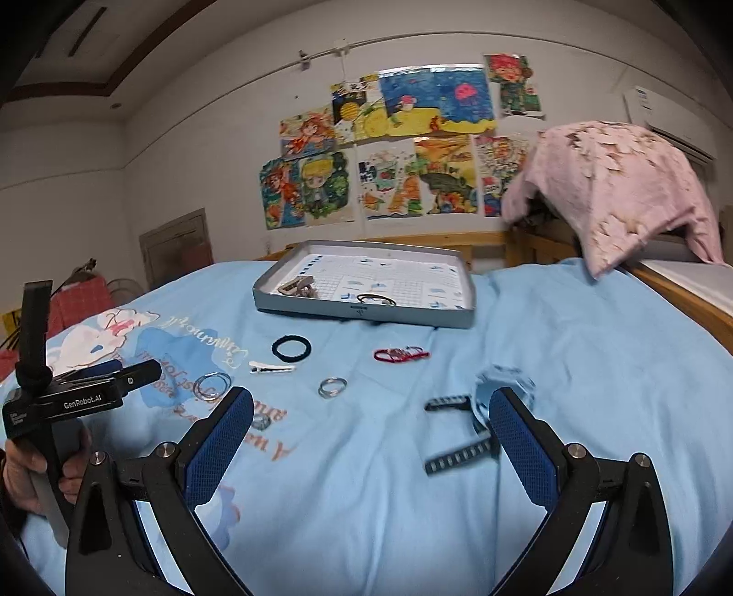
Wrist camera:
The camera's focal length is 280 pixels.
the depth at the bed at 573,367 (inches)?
8.0

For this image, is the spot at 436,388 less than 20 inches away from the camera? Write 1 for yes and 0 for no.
1

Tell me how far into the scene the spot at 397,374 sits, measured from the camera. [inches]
11.7

